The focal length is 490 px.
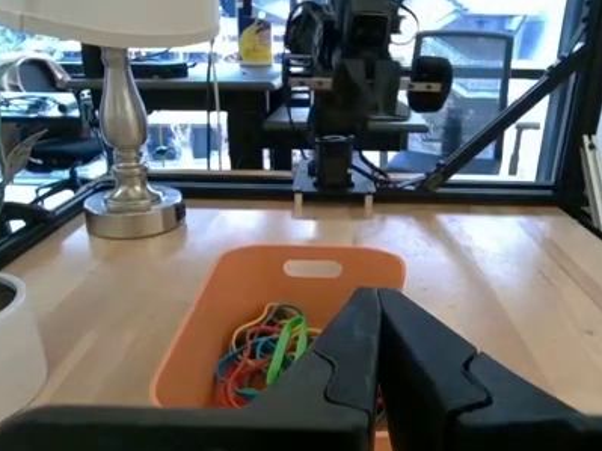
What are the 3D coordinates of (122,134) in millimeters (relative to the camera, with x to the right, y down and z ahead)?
(-225, -114, 625)

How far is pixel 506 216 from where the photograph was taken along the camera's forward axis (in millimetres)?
697

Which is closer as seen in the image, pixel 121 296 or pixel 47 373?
pixel 47 373

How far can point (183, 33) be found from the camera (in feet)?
1.779

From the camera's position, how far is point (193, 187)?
0.773 m

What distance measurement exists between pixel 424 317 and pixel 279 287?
1.039 ft

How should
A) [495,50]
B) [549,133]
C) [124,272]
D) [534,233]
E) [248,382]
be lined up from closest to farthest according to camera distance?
[248,382] < [124,272] < [534,233] < [549,133] < [495,50]

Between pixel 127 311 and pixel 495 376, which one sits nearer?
pixel 495 376

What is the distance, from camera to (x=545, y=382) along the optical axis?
359 mm

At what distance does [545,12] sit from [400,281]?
2.956 meters

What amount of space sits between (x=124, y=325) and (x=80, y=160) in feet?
6.140

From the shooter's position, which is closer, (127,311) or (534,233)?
(127,311)

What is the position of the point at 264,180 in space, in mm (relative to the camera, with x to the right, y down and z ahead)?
(-59, -73, 800)

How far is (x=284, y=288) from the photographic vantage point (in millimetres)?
400

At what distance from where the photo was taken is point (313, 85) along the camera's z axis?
0.530 meters

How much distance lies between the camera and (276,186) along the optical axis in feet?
2.529

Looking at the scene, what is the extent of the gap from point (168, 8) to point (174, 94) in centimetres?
80.0

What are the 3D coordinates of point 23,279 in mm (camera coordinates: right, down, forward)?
(-290, 57, 518)

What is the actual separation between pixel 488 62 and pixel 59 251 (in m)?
1.778

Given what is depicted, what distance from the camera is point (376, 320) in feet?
0.286

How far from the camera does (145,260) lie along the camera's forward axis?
1.846ft

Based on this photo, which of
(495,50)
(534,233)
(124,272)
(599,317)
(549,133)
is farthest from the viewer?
(495,50)

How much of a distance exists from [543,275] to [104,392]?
445mm
